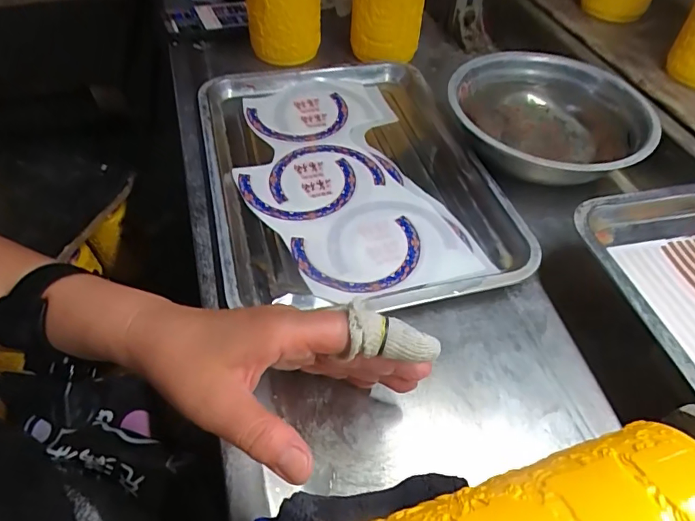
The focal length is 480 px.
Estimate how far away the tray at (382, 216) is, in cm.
47.1
